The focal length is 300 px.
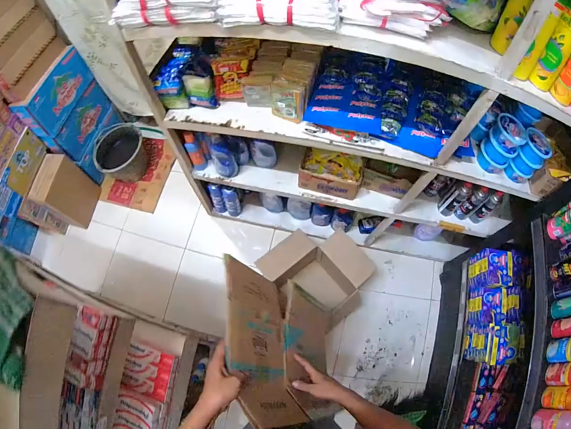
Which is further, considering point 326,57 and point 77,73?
point 77,73

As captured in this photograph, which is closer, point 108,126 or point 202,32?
point 202,32

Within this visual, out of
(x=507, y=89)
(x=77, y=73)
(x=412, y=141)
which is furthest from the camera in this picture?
(x=77, y=73)

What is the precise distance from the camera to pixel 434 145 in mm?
694

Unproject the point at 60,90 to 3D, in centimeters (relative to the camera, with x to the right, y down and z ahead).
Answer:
(-112.6, -61.1, 105.4)

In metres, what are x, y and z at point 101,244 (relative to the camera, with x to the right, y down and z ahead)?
(-1.228, 0.213, 1.689)

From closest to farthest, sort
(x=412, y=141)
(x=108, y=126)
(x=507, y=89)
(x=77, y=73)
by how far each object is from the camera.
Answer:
1. (x=507, y=89)
2. (x=412, y=141)
3. (x=77, y=73)
4. (x=108, y=126)

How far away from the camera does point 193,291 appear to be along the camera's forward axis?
4.510 feet

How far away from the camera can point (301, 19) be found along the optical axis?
1.374ft

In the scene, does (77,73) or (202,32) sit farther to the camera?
(77,73)

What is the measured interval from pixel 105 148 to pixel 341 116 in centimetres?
141.1

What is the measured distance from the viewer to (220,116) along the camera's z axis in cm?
78.7

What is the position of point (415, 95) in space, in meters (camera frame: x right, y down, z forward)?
(0.358, -0.324, 0.707)

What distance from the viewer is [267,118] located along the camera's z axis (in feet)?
2.561

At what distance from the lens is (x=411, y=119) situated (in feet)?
2.326

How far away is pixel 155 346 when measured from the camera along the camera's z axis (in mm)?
739

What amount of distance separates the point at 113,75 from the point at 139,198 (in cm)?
71.9

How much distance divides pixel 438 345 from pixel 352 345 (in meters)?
0.419

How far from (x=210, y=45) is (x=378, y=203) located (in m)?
0.762

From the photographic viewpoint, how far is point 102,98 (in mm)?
1402

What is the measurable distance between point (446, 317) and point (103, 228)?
6.595 ft

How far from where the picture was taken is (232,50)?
27.34 inches

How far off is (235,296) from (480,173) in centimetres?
71.7
